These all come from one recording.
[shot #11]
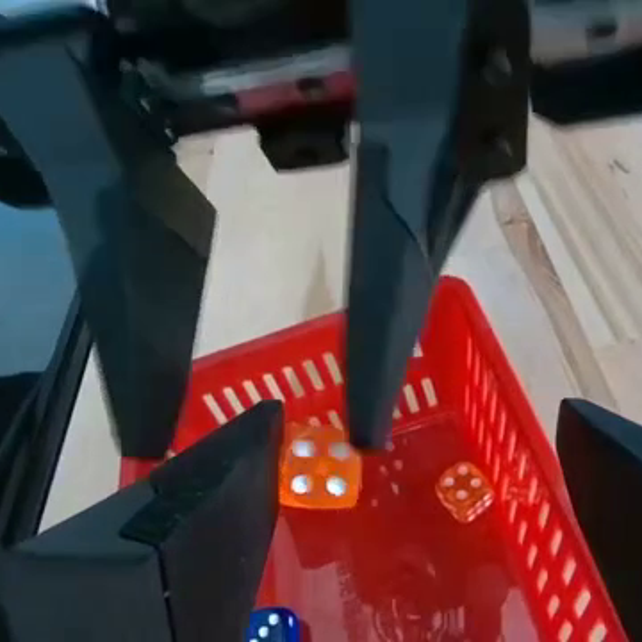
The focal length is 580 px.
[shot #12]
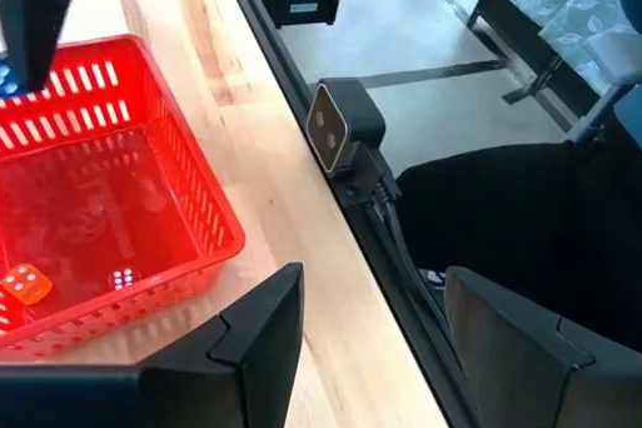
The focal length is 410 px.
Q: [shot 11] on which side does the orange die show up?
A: right
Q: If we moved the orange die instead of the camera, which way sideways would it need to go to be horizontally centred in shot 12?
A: right
